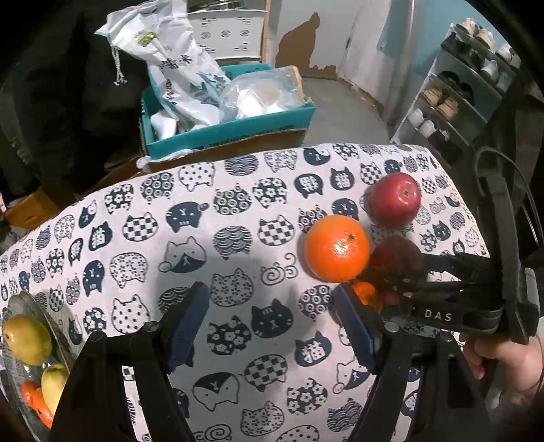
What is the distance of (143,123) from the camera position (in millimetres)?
295

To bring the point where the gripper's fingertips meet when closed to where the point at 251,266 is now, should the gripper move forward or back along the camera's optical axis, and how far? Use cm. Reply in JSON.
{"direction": "forward", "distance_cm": 7.6}

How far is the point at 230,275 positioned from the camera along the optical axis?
0.647 ft

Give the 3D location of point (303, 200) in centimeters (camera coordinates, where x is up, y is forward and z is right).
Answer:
(3.5, 24.7, 3.9)

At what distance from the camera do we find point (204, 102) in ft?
1.163

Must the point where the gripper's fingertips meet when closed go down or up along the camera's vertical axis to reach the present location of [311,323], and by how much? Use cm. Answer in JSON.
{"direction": "down", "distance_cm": 5.8}

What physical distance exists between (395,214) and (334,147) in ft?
0.418

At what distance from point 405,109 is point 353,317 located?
144.4 cm

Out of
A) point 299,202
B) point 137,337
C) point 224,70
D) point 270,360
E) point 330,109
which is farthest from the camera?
point 330,109

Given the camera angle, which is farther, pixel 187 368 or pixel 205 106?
pixel 205 106

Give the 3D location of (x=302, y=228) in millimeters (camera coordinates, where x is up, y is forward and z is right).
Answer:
(1, 235, 36)

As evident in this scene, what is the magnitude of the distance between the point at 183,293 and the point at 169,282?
1.8 cm

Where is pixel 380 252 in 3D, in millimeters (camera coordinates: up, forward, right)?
(-22, 184, 108)

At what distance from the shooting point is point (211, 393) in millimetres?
136

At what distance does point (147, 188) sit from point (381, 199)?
277 millimetres

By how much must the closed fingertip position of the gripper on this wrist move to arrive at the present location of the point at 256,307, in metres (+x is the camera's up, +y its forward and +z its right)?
(-0.039, 0.057, -0.013)

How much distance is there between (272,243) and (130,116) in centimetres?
45.6

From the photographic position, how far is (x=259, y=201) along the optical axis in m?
0.234

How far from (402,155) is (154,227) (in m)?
0.390

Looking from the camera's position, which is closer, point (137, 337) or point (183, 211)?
point (137, 337)

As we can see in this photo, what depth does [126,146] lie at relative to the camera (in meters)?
0.528

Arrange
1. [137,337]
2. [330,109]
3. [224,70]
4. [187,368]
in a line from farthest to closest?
[330,109] → [224,70] → [187,368] → [137,337]

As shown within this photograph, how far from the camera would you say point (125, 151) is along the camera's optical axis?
54.8 cm

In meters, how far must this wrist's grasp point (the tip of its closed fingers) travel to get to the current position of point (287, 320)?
0.080

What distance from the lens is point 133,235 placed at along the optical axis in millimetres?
183

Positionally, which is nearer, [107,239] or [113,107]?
[107,239]

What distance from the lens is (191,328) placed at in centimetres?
8.6
